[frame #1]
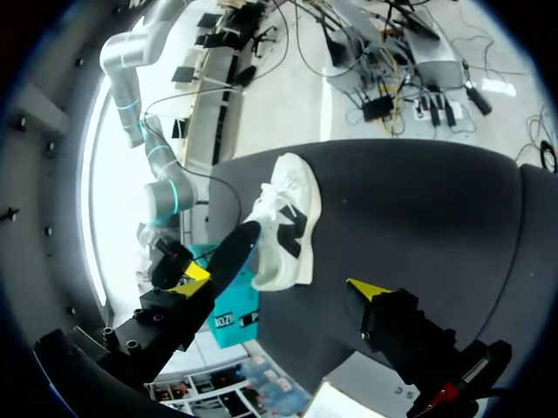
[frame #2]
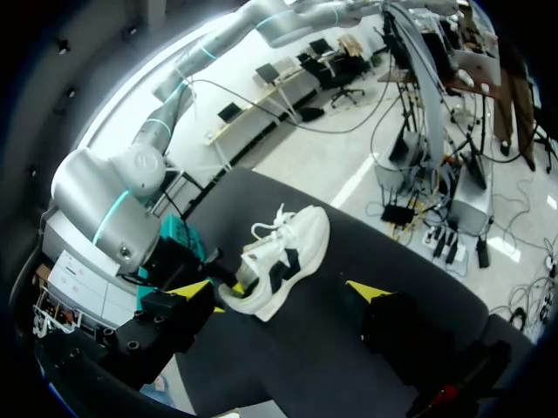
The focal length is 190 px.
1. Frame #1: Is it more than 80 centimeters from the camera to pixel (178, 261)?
no
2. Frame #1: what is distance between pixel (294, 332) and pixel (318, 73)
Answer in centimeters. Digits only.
179.5
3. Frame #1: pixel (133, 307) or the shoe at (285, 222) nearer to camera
shoe at (285, 222)
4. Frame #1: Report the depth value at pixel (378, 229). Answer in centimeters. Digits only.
26.5
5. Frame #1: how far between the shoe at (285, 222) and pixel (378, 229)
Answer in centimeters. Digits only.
16.7
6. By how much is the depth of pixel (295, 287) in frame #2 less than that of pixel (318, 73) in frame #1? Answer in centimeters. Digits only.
88.1
